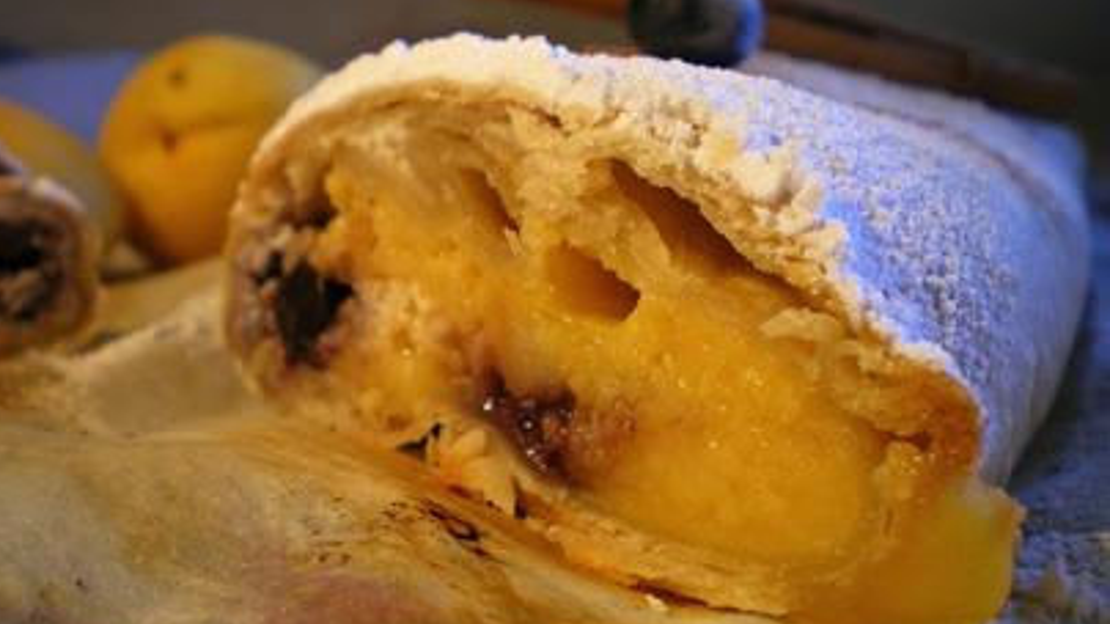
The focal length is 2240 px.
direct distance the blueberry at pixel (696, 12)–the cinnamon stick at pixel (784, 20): 4.0 centimeters
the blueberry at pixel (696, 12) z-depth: 24.8 centimeters
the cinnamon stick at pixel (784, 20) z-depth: 28.5 centimeters
